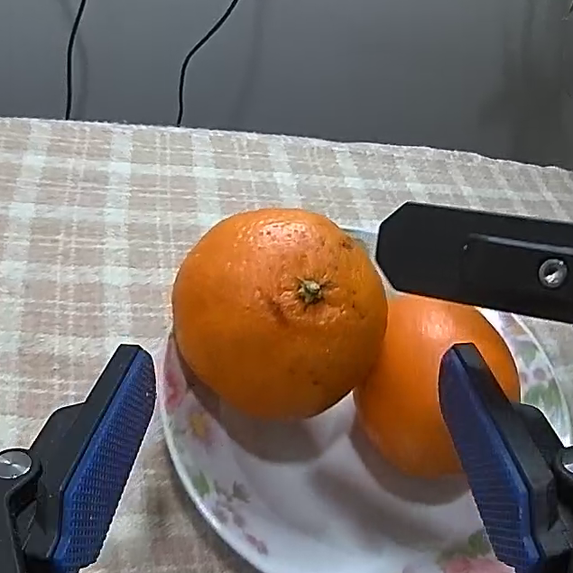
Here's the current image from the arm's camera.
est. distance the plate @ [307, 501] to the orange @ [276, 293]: 8.7 centimetres
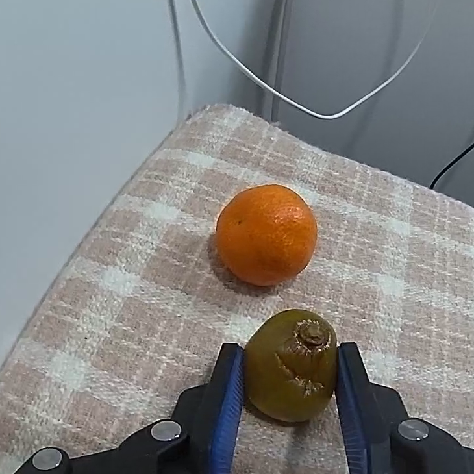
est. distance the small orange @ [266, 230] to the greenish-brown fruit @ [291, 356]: 4.4 centimetres
